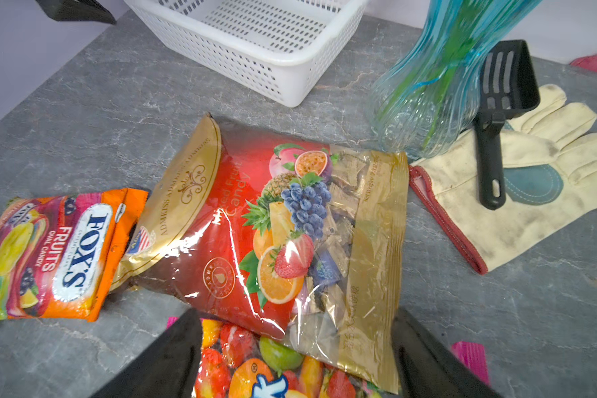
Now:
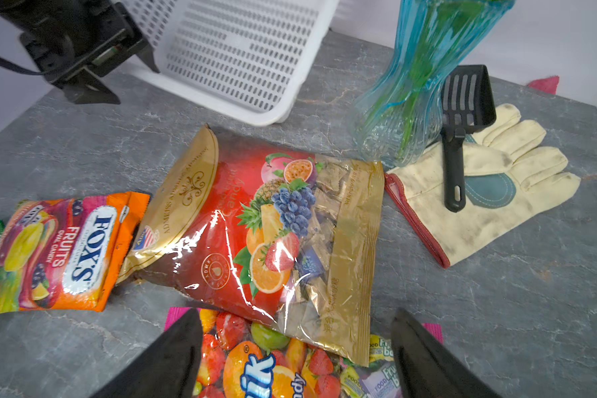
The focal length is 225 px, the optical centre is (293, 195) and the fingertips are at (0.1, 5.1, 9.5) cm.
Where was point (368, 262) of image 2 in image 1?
[393, 268]
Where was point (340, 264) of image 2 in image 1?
[360, 270]
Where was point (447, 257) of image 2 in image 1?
[484, 261]
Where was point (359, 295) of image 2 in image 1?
[384, 307]
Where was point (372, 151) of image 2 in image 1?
[394, 140]
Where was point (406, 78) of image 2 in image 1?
[442, 51]
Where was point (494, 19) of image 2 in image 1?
out of view
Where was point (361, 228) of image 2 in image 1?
[384, 228]
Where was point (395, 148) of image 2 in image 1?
[421, 137]
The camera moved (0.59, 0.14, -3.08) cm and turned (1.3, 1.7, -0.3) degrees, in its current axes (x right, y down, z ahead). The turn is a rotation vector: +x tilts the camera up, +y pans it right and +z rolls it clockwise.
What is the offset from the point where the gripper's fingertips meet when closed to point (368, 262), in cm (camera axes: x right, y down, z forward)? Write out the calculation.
In image 1: (393, 268)
Lens distortion: small
With the camera's turn undone = (393, 268) rotated by (-1.3, -1.7, 0.3) degrees = (385, 273)
Shift in x = 385 − 368 = 17 px
Pixels from centre = 385 − 293 = 92 px
Depth = (focal length × move right − pixels from centre × move ahead) / shift = (225 × 0.59 − 92 × (-3.08)) / 17 = (132.75 − (-283.36)) / 17 = 416.11 / 17 = 24.5 cm
Right of the camera ≈ 8.2 cm
Down from the camera ≈ 6.7 cm
From the fingertips = (right, down, depth) − fingertips = (8.2, 6.7, 24.5) − (0.1, 5.1, 9.5) = (8.1, 1.6, 15.0) cm
Between the fingers? no
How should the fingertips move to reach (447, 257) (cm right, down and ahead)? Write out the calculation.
In image 1: (484, 261)
Lens distortion: small
With the camera's turn undone = (484, 261) rotated by (-1.3, -1.7, 0.3) degrees = (474, 266)
Shift in x = 474 − 447 = 27 px
Pixels from centre = 474 − 293 = 181 px
Depth = (focal length × move right − pixels from centre × move ahead) / shift = (225 × 0.59 − 181 × (-3.08)) / 27 = (132.75 − (-557.48)) / 27 = 690.23 / 27 = 25.6 cm
Right of the camera ≈ 17.6 cm
Down from the camera ≈ 6.5 cm
From the fingertips = (right, down, depth) − fingertips = (17.6, 6.5, 25.6) − (0.1, 5.1, 9.5) = (17.5, 1.4, 16.1) cm
Between the fingers? no
